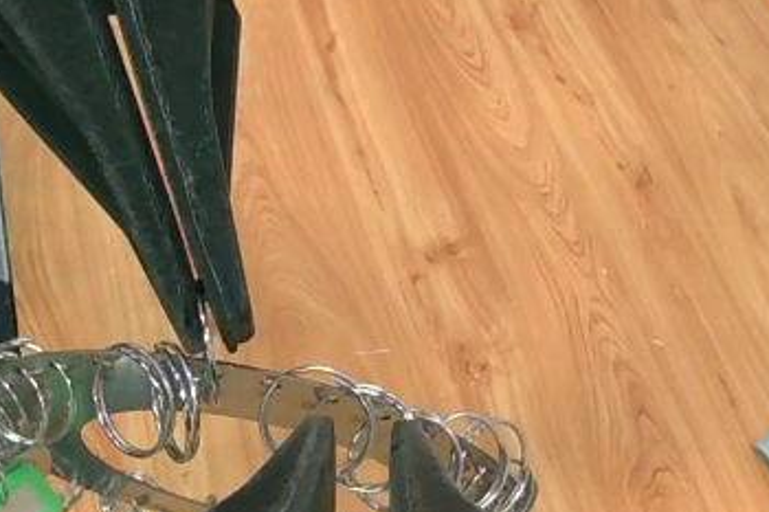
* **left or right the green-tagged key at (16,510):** Left.
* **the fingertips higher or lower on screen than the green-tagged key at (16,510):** Higher.
